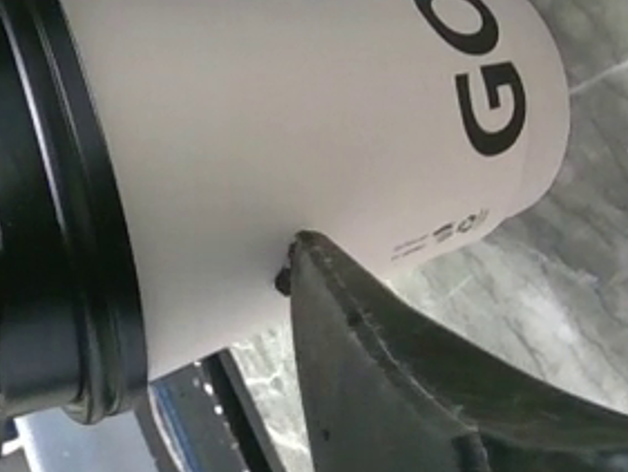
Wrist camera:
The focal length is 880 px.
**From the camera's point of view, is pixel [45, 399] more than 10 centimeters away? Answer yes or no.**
yes

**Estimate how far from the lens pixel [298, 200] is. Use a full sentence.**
The photo places pixel [298, 200] at a depth of 14.9 centimeters.

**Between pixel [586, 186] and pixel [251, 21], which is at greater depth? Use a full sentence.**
Between pixel [586, 186] and pixel [251, 21], the one lying at greater depth is pixel [586, 186].

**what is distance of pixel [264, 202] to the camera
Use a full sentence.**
The camera sees pixel [264, 202] at a depth of 14.5 centimeters.

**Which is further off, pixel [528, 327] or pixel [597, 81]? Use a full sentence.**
Seen from the camera, of pixel [528, 327] and pixel [597, 81] the further one is pixel [528, 327].

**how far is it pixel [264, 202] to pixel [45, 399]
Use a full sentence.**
A string stretched from pixel [264, 202] to pixel [45, 399] would measure 4.9 centimeters.

